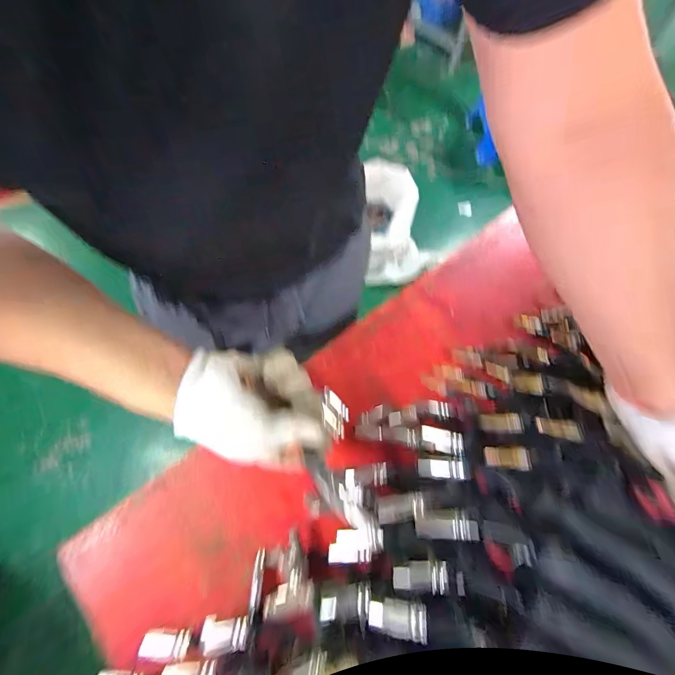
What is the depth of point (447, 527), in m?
0.343
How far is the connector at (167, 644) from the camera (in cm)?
38.9
